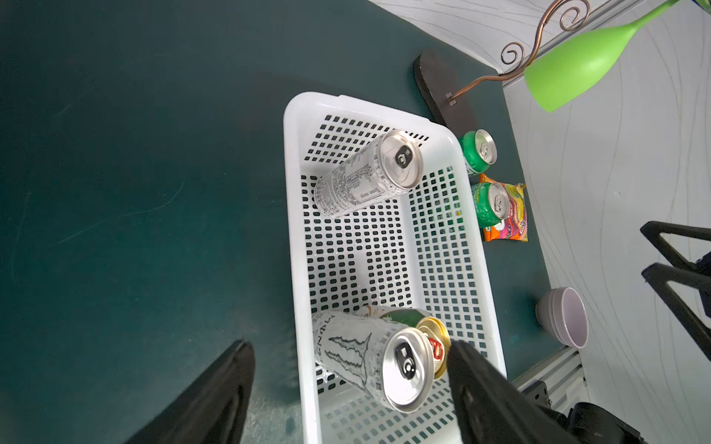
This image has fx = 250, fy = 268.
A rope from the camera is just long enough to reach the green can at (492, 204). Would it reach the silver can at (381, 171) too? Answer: yes
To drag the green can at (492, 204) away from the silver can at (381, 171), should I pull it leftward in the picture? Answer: no
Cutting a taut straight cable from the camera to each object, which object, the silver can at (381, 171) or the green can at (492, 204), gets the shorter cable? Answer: the silver can
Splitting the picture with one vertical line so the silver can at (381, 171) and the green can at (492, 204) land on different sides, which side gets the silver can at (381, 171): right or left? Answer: left
